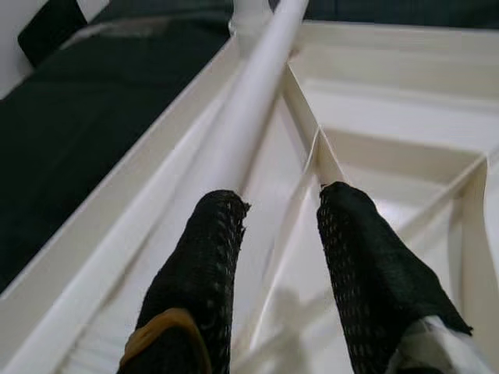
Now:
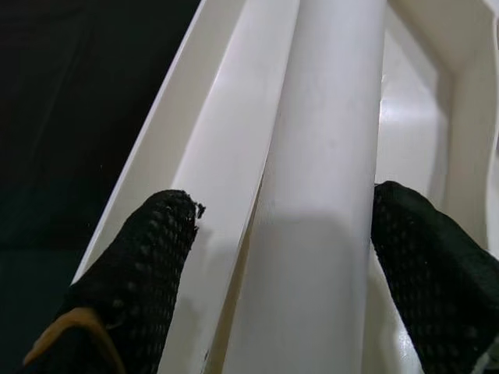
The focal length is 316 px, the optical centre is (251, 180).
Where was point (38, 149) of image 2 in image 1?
[71, 171]
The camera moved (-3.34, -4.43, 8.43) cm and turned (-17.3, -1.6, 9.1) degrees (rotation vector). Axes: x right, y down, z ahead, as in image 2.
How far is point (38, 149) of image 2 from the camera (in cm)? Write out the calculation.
Match in image 1: (71, 171)
Lens distortion: small
Corrected for the turn = (71, 171) rotated by (17.3, 1.6, -9.1) degrees = (69, 103)
Shift in y = 103 - 149 = -46 px
Pixels from centre = 103 - 180 = -77 px
Depth = (focal length * move down - pixels from centre * move ahead) / shift = (316 * (-4.43) - (-77) * 8.43) / (-46) = (-1399.88 - (-649.11)) / (-46) = -750.77 / (-46) = 16.3 cm
